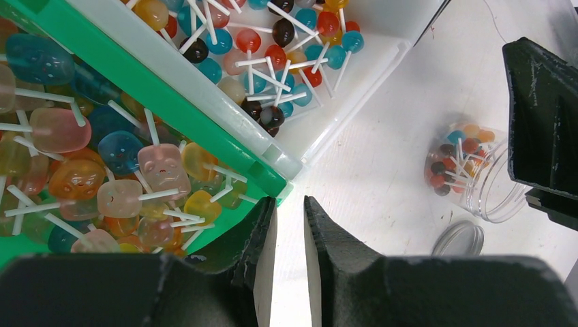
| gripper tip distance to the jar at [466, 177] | 21.3 cm |
